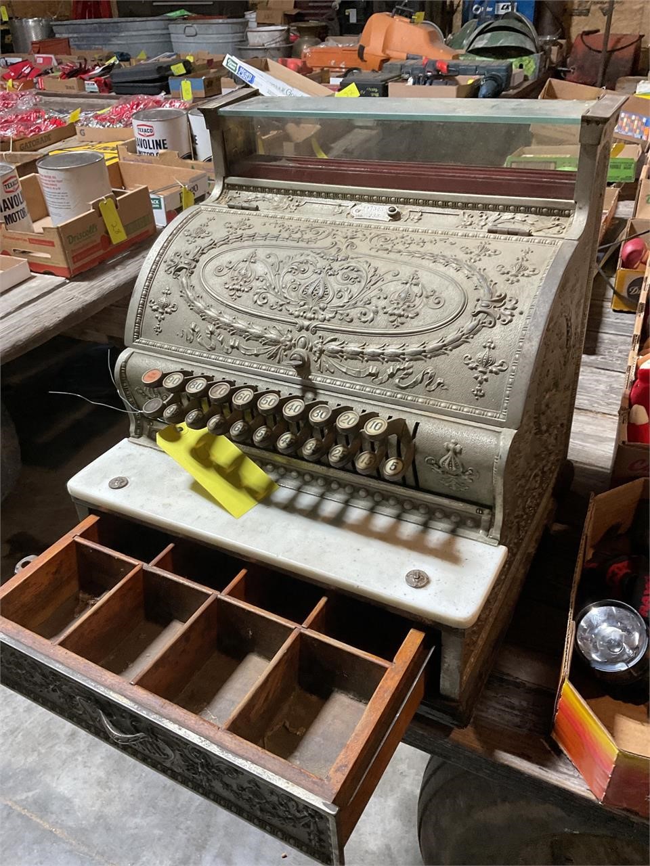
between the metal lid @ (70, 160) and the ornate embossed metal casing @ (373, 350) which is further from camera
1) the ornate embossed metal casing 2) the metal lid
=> 2) the metal lid
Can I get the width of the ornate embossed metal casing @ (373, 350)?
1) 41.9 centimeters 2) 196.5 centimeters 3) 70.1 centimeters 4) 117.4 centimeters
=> 1) 41.9 centimeters
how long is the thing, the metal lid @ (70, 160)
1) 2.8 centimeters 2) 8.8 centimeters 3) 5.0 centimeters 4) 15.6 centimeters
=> 2) 8.8 centimeters
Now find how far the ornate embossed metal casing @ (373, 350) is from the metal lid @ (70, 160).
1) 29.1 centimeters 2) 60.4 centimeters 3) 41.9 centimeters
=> 2) 60.4 centimeters
